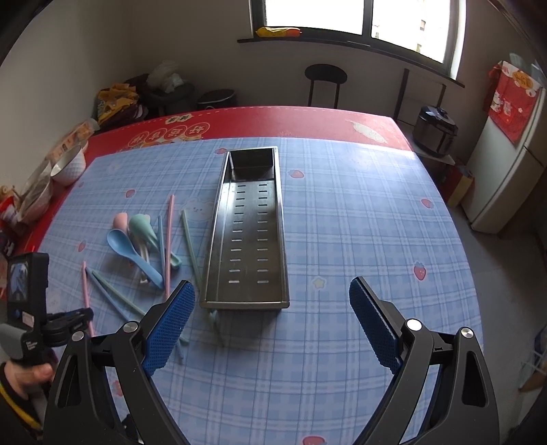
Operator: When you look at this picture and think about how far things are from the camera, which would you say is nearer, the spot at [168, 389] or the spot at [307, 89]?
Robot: The spot at [168, 389] is nearer.
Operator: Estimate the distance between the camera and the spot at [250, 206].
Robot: Looks like 33.5 centimetres.
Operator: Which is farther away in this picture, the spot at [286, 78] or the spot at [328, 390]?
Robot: The more distant is the spot at [286, 78].
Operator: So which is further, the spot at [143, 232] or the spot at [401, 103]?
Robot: The spot at [401, 103] is the farther one.
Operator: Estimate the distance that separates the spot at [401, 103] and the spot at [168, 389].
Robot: Around 167.1 centimetres.
